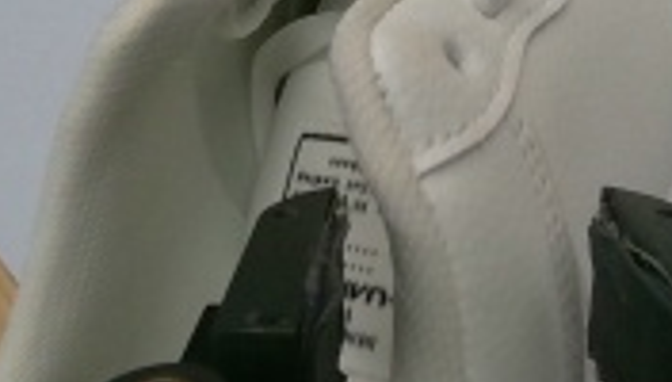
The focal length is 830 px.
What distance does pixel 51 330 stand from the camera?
5.38 inches

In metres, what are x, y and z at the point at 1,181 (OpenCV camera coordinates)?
(-0.104, -0.003, 0.268)

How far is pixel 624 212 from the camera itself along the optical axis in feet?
0.310

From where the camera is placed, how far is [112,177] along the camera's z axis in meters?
0.142

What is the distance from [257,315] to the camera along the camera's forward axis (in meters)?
0.077

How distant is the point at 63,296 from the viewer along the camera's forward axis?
13.9 cm

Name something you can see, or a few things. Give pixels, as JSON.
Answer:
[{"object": "white sneaker", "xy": [547, 40]}]

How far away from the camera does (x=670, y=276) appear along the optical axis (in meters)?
0.080

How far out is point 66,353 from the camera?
13.2 cm

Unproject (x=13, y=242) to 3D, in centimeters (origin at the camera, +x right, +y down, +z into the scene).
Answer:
(-9.6, 1.6, 25.4)

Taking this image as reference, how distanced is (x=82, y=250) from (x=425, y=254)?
69mm

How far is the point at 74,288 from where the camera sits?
0.456 ft

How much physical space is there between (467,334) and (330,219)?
21 mm
